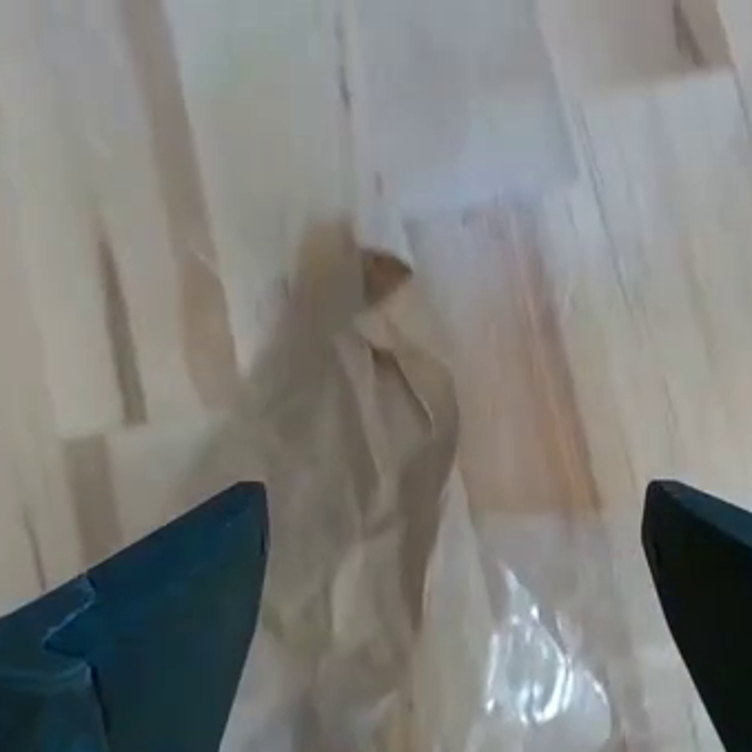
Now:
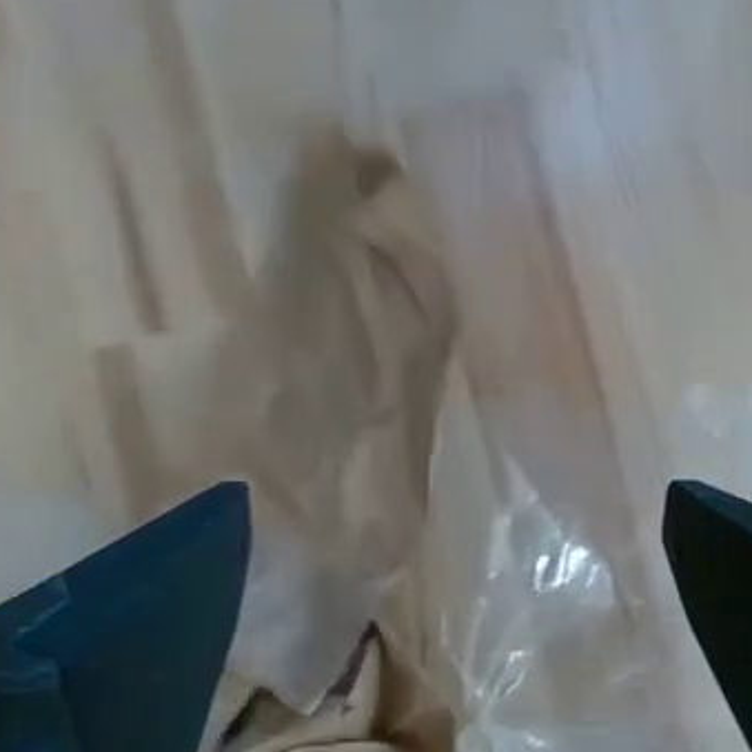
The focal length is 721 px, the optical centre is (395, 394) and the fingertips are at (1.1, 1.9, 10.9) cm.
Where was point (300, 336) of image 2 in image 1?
[291, 437]
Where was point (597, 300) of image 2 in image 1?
[598, 414]
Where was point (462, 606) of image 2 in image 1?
[456, 737]
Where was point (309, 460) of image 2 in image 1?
[297, 570]
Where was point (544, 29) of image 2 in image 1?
[551, 142]
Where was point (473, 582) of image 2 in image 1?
[469, 711]
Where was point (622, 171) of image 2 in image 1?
[626, 285]
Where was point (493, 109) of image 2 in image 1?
[499, 215]
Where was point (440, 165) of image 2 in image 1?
[444, 268]
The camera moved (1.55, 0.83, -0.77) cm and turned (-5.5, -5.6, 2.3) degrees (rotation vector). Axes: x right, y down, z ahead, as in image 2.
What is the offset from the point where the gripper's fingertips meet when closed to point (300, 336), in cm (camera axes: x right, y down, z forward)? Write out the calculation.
Match in image 1: (291, 437)
Lens distortion: small
Without the rotation = (291, 437) rotated by (5.5, 5.6, -2.3) degrees = (363, 370)
Disparity in x = 363 - 300 = 63 px
Pixels from centre = 363 - 395 = -32 px
Depth = (focal length * move right - pixels from centre * move ahead) / disparity = (721 * 1.55 - (-32) * (-0.77)) / 63 = (1117.55 - 24.64) / 63 = 1092.91 / 63 = 17.3 cm
Right of the camera = (x - centre x) * depth / focal length = (300 - 395) * 17.3 / 721 = -2.3 cm
Down from the camera = (y - centre y) * depth / focal length = (336 - 394) * 17.3 / 721 = -1.4 cm
Offset = (right, down, depth) - fingertips = (-2.3, -1.4, 17.3) - (1.1, 1.9, 10.9) = (-3.4, -3.3, 6.4) cm
Between the fingers? no
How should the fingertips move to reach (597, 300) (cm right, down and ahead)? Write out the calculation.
Match in image 1: (598, 414)
Lens distortion: small
Without the rotation = (598, 414) rotated by (5.5, 5.6, -2.3) degrees = (676, 334)
Disparity in x = 676 - 597 = 79 px
Pixels from centre = 676 - 395 = 281 px
Depth = (focal length * move right - pixels from centre * move ahead) / disparity = (721 * 1.55 - 281 * (-0.77)) / 79 = (1117.55 - (-216.37)) / 79 = 1333.92 / 79 = 16.9 cm
Right of the camera = (x - centre x) * depth / focal length = (597 - 395) * 16.9 / 721 = 4.7 cm
Down from the camera = (y - centre y) * depth / focal length = (300 - 394) * 16.9 / 721 = -2.2 cm
Offset = (right, down, depth) - fingertips = (4.7, -2.2, 16.9) - (1.1, 1.9, 10.9) = (3.6, -4.1, 6.0) cm
Between the fingers? no
